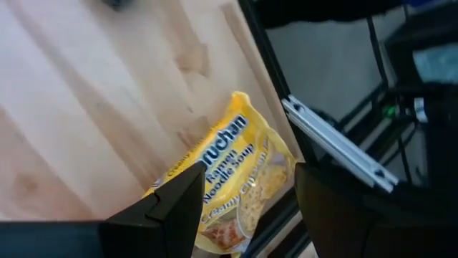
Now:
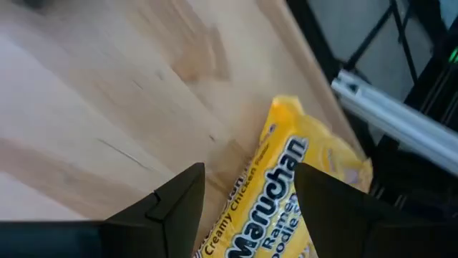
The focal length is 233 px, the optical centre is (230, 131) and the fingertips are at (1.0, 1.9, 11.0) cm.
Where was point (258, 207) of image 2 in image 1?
[208, 151]
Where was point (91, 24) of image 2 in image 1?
[140, 23]
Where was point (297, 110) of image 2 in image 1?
[245, 101]
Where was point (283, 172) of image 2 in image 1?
[228, 134]
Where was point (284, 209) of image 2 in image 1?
[224, 159]
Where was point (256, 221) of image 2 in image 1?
[204, 160]
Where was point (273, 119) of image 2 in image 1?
[231, 105]
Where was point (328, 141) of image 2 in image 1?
[266, 128]
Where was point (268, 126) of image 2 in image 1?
[228, 109]
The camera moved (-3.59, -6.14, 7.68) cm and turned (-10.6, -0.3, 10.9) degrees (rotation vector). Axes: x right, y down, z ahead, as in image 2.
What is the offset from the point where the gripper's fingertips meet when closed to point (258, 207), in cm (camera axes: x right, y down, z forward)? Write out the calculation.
Same point in image 1: (208, 151)
Lens distortion: small
Without the rotation = (208, 151) rotated by (10.6, 0.3, -10.9) degrees = (209, 112)
Shift in y = 112 - 207 = -95 px
Pixels from centre = 112 - 131 = -19 px
Depth = (focal length * move down - pixels from centre * move ahead) / shift = (233 * (-6.14) - (-19) * 7.68) / (-95) = (-1430.62 - (-145.92)) / (-95) = -1284.7 / (-95) = 13.5 cm
Right of the camera = (x - centre x) * depth / focal length = (258 - 230) * 13.5 / 233 = 1.6 cm
Down from the camera = (y - centre y) * depth / focal length = (207 - 131) * 13.5 / 233 = 4.4 cm
From the fingertips = (right, down, depth) - fingertips = (1.6, 4.4, 13.5) - (1.0, 1.9, 11.0) = (0.6, 2.5, 2.5) cm
Between the fingers? no
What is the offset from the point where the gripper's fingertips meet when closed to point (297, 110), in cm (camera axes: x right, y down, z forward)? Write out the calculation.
Same point in image 1: (245, 101)
Lens distortion: small
Without the rotation = (245, 101) rotated by (10.6, 0.3, -10.9) degrees = (236, 53)
Shift in x = 236 - 297 = -61 px
Pixels from centre = 236 - 230 = 6 px
Depth = (focal length * move right - pixels from centre * move ahead) / shift = (233 * (-3.59) - 6 * 7.68) / (-61) = (-836.47 - 46.08) / (-61) = -882.55 / (-61) = 14.5 cm
Right of the camera = (x - centre x) * depth / focal length = (297 - 230) * 14.5 / 233 = 4.2 cm
Down from the camera = (y - centre y) * depth / focal length = (110 - 131) * 14.5 / 233 = -1.3 cm
From the fingertips = (right, down, depth) - fingertips = (4.2, -1.3, 14.5) - (1.0, 1.9, 11.0) = (3.2, -3.2, 3.5) cm
Between the fingers? no
